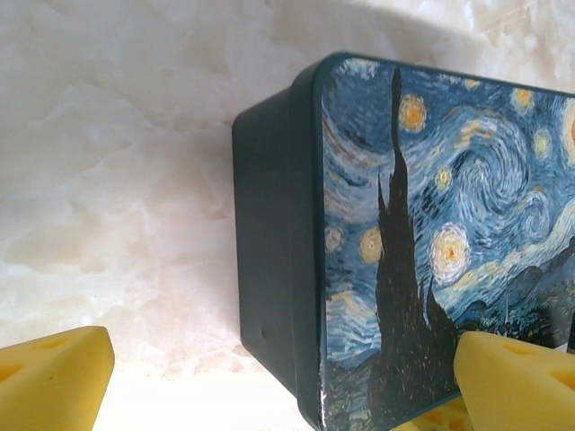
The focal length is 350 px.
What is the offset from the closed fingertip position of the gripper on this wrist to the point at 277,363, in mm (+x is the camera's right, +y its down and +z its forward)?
(-3, 22, 44)

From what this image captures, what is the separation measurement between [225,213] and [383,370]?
9.6 cm

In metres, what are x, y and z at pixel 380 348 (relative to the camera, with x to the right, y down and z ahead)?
(0.033, 0.044, 0.118)

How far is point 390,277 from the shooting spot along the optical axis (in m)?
0.12

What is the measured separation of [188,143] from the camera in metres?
0.16

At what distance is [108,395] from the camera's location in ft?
0.49

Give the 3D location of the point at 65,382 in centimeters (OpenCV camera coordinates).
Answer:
(-4.7, 3.6, 7.6)

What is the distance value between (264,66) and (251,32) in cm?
1.7

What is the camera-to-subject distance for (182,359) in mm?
164

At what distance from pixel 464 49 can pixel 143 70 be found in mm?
218

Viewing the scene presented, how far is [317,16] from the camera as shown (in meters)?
0.19

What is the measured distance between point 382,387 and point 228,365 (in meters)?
0.08

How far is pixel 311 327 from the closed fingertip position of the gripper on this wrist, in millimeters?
17

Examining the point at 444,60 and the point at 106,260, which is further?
the point at 444,60

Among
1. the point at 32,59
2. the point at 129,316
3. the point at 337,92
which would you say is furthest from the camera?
the point at 129,316

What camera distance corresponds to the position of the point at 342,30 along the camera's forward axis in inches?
7.69

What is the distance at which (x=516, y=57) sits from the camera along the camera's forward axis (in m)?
0.28

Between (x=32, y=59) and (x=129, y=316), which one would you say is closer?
(x=32, y=59)

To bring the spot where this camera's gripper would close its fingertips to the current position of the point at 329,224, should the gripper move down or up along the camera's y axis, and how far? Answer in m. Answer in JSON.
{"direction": "up", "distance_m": 0.033}

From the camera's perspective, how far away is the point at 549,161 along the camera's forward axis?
161 mm

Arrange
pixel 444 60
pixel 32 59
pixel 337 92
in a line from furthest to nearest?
1. pixel 444 60
2. pixel 32 59
3. pixel 337 92

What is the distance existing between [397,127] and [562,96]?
10.9 cm

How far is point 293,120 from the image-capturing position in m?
0.11

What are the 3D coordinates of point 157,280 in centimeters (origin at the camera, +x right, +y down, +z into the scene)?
(-5.5, 2.8, 15.6)

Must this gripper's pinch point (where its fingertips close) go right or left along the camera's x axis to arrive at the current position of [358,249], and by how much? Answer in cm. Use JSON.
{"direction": "right", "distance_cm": 2.3}

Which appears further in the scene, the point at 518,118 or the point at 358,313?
the point at 518,118

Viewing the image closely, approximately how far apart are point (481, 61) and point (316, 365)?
0.26m
